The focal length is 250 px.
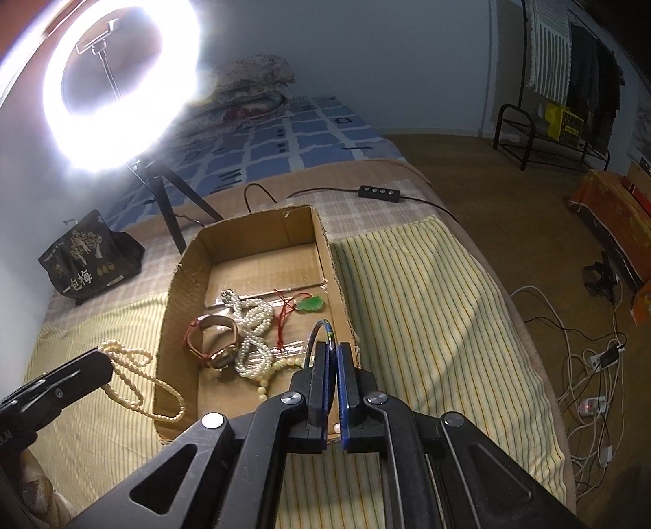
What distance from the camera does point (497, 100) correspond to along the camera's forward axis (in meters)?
1.17

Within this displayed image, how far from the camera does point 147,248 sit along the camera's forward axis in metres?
0.40

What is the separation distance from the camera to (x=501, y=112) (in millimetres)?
1052

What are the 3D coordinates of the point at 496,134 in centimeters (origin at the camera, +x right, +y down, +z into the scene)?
(116.5, -102.4, 120.7)

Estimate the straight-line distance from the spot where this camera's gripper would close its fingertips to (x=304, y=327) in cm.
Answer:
13.3

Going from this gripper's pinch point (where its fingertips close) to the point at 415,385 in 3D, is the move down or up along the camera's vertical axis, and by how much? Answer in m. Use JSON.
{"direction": "down", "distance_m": 0.059}

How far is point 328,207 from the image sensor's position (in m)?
0.39

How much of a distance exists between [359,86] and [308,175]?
1.21m

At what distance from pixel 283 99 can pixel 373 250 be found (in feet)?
2.94

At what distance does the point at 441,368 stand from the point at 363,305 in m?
0.11

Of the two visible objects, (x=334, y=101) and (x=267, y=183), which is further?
(x=334, y=101)

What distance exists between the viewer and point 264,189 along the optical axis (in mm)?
459

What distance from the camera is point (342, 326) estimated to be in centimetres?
21.3

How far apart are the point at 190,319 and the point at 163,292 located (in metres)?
0.12

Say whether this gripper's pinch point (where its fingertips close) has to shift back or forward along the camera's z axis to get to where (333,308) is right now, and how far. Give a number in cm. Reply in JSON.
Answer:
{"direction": "forward", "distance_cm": 12.2}

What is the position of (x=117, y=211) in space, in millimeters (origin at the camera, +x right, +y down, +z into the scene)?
(-731, -249, 616)

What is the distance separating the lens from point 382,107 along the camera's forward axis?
1290 mm

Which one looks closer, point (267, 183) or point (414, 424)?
point (414, 424)

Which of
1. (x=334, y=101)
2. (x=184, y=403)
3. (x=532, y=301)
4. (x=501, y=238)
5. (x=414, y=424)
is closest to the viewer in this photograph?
(x=414, y=424)

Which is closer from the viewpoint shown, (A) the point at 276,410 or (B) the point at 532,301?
(A) the point at 276,410

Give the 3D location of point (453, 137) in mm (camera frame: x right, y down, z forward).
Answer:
(895, -1033, 1401)

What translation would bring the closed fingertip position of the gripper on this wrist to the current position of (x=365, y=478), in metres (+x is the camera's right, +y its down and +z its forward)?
(0.031, 0.130, 0.034)

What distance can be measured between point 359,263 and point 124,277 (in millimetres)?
415

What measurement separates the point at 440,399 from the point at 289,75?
1110 mm

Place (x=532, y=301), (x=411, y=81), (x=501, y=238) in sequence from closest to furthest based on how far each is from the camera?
(x=532, y=301) → (x=501, y=238) → (x=411, y=81)

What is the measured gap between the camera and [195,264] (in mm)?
291

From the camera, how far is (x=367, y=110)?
4.258ft
